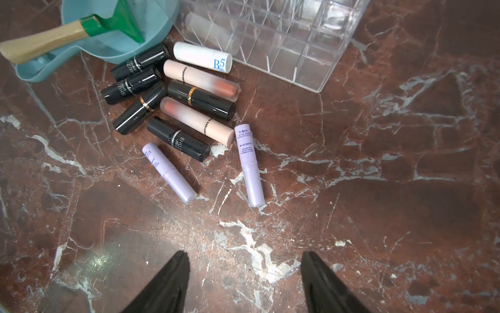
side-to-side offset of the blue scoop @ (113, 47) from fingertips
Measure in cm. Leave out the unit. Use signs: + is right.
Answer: -17.7
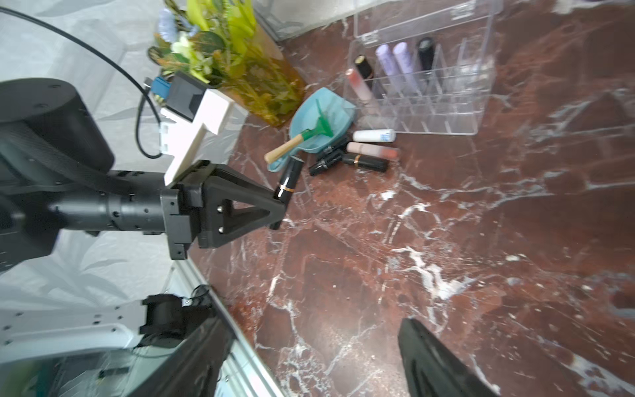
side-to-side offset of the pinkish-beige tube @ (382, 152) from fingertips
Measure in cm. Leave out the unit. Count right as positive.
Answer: +11.1
